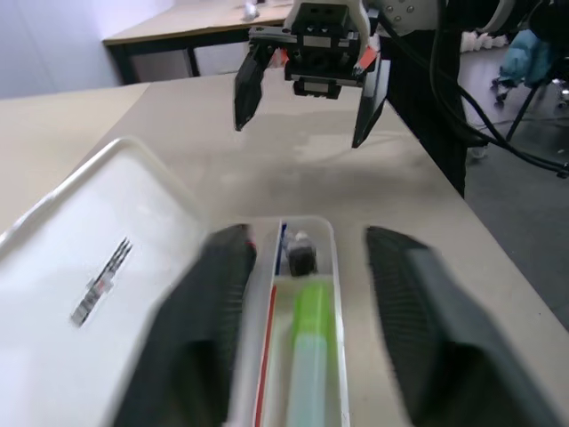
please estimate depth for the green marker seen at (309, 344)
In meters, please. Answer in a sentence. In camera coordinates, the green marker seen at (309, 344) has a depth of 0.182 m.
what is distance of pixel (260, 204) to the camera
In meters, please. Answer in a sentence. In this image, the depth of pixel (260, 204) is roughly 0.327 m.
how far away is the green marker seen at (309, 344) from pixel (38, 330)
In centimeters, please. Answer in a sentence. The estimated distance from the green marker seen at (309, 344) to pixel (38, 330) is 12.5 cm.
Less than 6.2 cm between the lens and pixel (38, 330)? No
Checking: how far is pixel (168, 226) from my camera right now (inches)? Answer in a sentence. Measured from the camera, pixel (168, 226) is 9.8 in away.
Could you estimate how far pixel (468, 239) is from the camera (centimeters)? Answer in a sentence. Along the camera's viewing axis, pixel (468, 239) is 26.6 cm out.
